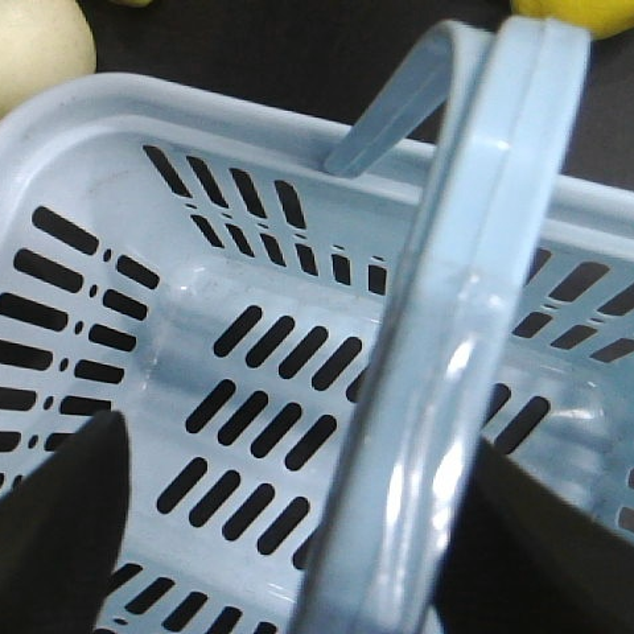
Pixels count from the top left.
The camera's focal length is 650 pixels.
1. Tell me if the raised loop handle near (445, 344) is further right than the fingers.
Yes
